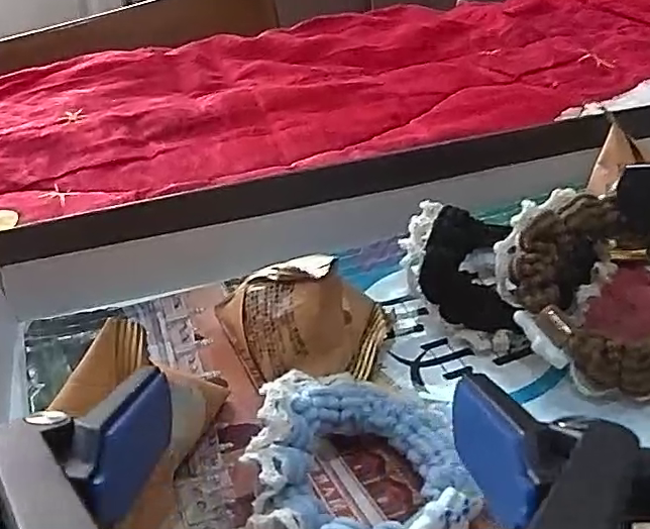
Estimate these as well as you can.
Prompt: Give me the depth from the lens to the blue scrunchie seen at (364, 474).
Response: Roughly 20.1 centimeters.

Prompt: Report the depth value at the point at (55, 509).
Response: It's 7.8 centimeters away.

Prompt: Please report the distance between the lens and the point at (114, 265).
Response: That's 27.1 centimeters.

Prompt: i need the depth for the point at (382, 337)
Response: Around 24.2 centimeters.

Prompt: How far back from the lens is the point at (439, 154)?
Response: Around 29.7 centimeters.

